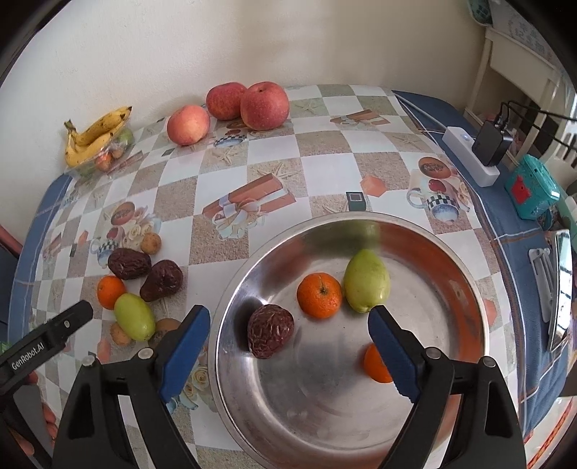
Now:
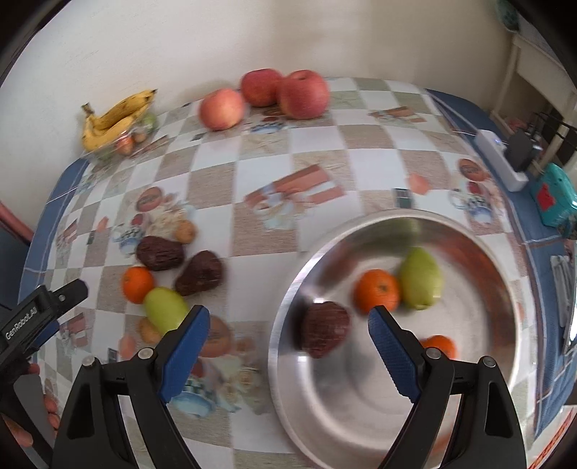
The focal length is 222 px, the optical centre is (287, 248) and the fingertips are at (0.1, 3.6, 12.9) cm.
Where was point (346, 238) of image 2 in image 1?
[289, 243]
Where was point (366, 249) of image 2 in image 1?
[313, 253]
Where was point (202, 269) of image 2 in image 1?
[162, 276]
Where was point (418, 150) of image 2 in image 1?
[377, 152]
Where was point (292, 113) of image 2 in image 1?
[251, 125]
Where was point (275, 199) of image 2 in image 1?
[230, 210]
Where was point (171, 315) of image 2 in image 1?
[136, 319]
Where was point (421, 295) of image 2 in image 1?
[364, 297]
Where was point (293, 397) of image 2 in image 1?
[240, 396]
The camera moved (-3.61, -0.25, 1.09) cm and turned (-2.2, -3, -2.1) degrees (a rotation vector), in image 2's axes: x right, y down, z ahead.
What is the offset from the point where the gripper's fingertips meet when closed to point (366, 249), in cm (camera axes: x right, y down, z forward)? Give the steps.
Match in image 1: (313, 253)
Lens distortion: too large to triangulate
Depth: about 18.1 cm
Right of the camera: about 6.8 cm
Down from the camera: about 0.1 cm
From the fingertips = (right, down, depth) - fingertips = (6.8, 0.1, 18.1) - (0.1, 3.6, 12.9) = (6.7, -3.5, 5.2) cm
Is that point where the fingertips would close? no
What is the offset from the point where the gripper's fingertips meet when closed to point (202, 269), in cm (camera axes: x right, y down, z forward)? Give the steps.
Match in image 1: (162, 276)
Lens distortion: too large to triangulate
Depth: about 17.5 cm
Right of the camera: about -7.1 cm
Down from the camera: about 1.8 cm
From the fingertips = (right, down, depth) - fingertips = (-7.1, 1.8, 17.5) - (0.1, 3.6, 12.9) = (-7.2, -1.8, 4.6) cm
Is that point where the fingertips would close? no
